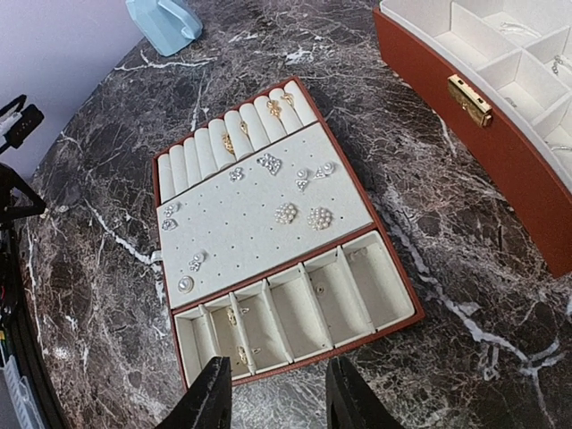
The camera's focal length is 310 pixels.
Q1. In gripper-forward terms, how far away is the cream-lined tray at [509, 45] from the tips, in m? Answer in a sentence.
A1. The cream-lined tray at [509, 45] lies ahead of the gripper tips, along the gripper axis, by 0.146m.

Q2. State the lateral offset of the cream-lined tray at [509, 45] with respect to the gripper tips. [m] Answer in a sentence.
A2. Lining my fingers up with the cream-lined tray at [509, 45] takes a sideways move of 0.181m right.

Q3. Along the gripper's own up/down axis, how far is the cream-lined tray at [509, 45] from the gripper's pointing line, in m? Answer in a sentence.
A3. In the eye-in-hand camera, the up/down gap between the gripper's aim and the cream-lined tray at [509, 45] is 0.136m up.

